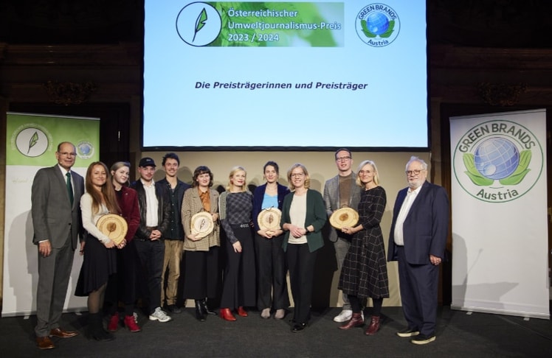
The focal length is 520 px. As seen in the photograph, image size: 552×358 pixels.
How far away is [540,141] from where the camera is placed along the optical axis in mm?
4992

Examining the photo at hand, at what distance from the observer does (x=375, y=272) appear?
168 inches

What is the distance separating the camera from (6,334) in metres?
4.28

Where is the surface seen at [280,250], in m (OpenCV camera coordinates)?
(0.04, 0.65, 4.73)

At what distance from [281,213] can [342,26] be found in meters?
2.20

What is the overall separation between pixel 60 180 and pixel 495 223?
3988mm

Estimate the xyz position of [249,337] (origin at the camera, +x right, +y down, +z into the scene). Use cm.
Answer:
(-21, 127, 415)

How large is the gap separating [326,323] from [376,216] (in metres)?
1.14

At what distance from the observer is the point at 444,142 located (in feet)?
19.4

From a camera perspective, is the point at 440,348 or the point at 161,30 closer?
the point at 440,348

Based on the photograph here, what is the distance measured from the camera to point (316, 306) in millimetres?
5535

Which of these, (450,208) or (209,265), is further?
(450,208)

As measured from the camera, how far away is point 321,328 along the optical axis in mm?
4469

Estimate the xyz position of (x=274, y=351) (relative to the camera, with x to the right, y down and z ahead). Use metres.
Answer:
(-0.01, 1.25, 3.76)

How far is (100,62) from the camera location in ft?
19.1

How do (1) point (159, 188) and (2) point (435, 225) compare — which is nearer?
(2) point (435, 225)

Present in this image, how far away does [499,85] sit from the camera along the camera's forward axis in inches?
233

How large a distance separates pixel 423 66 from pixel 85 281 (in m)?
3.94

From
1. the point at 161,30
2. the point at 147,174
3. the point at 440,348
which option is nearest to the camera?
the point at 440,348

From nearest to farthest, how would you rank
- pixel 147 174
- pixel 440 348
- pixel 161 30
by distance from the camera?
pixel 440 348
pixel 147 174
pixel 161 30

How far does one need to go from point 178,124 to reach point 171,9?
48.2 inches

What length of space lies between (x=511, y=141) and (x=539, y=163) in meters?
0.33

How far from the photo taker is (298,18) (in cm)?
549
